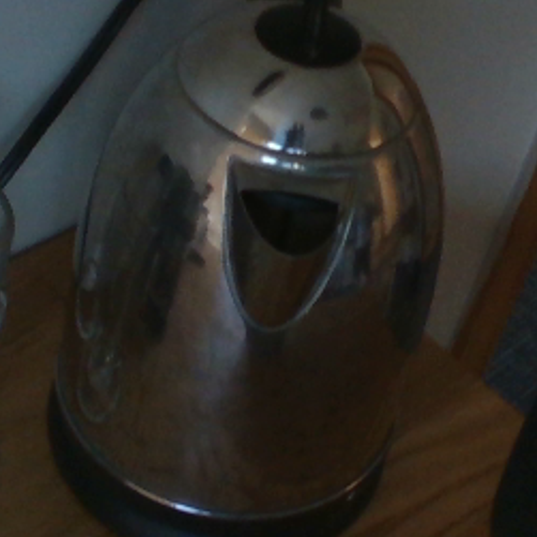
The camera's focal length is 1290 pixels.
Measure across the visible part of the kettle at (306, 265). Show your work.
Real size ≈ 13.2 cm
Edge pixels: (87, 201), (430, 301)
Size in the image = sqrt((430 - 87)^2 + (301 - 201)^2) = 357 px
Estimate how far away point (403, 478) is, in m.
0.572
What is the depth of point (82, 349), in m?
0.491
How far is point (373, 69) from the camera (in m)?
0.429
